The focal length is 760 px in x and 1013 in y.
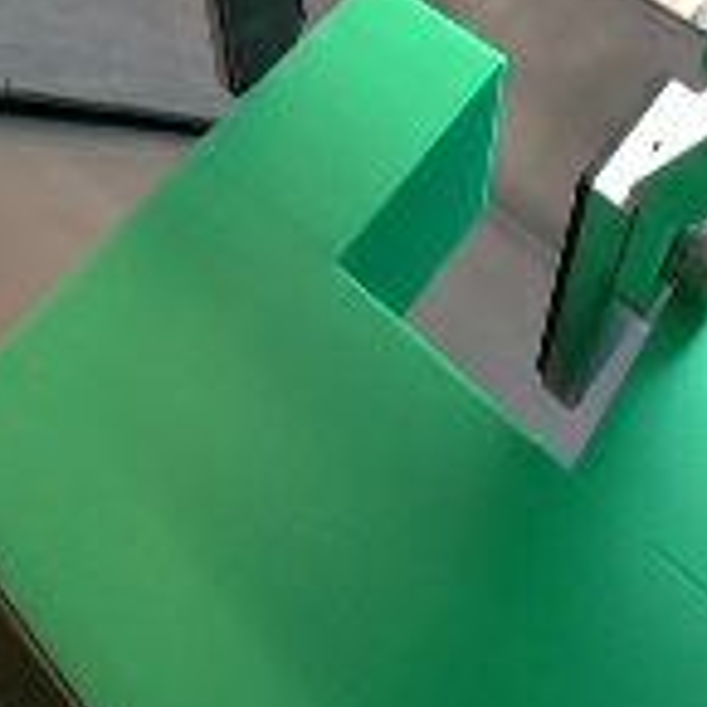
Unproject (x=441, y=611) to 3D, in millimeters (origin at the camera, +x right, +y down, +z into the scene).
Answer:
(11, 25, 97)

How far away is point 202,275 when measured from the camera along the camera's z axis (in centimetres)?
12.1

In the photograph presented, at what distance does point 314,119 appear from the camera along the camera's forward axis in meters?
0.136

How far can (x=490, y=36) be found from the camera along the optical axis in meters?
0.564

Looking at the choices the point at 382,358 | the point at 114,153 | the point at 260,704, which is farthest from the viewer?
the point at 114,153

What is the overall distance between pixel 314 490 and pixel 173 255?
39mm

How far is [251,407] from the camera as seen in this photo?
0.110 meters

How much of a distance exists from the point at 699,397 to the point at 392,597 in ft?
0.166

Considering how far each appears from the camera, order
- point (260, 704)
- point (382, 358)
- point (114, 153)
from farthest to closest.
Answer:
1. point (114, 153)
2. point (382, 358)
3. point (260, 704)

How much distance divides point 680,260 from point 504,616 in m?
0.053

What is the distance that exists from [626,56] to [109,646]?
1.688 ft

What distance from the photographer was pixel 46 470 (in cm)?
10.7

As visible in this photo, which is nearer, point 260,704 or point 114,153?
point 260,704

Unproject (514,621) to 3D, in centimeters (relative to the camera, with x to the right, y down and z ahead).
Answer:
(2.0, 2.5, 9.6)

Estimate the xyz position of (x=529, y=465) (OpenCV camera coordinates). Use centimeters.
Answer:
(2.4, 1.2, 10.6)

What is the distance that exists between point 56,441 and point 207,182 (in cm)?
4.1

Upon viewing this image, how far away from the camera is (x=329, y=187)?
129 mm

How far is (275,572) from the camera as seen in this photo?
0.100m

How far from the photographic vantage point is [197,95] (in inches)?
14.34

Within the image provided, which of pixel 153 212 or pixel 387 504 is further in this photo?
pixel 153 212

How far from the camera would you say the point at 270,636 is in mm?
96
